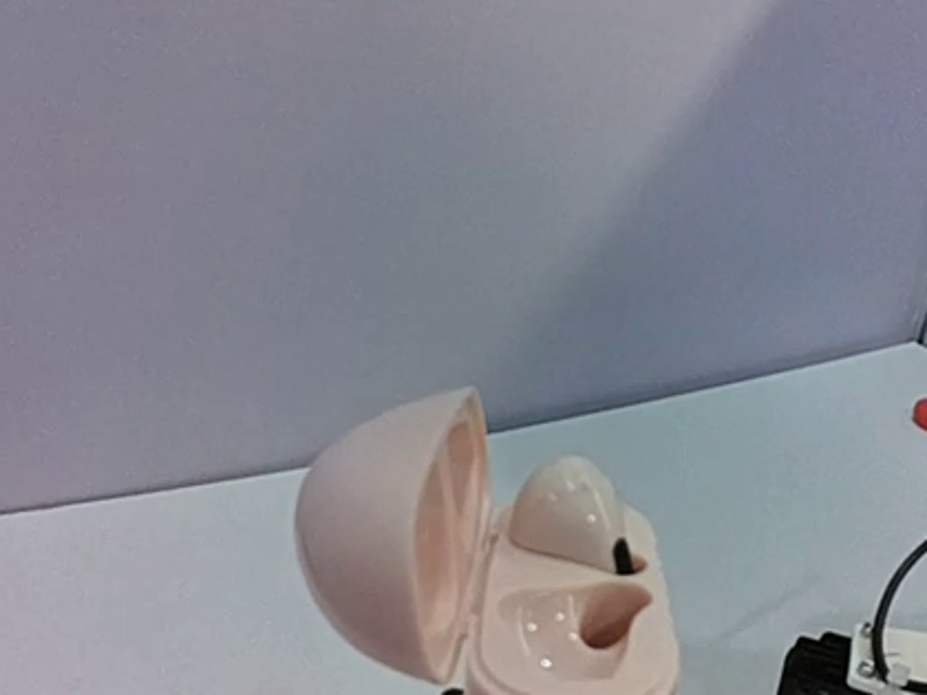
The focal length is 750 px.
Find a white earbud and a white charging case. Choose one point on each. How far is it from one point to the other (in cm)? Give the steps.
White earbud: pixel (570, 515), depth ~ 8.1 cm
White charging case: pixel (561, 647), depth ~ 6.8 cm
Difference across the image ~ 1.0 cm
Depth difference = 8.1 - 6.8 = 1.3 cm
Total distance = sqrt(difference across the image**2 + depth difference**2) = sqrt(1.0**2 + 1.3**2) = 1.6 cm
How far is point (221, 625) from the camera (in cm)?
42.4
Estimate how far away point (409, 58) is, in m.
0.508
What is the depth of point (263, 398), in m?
0.555
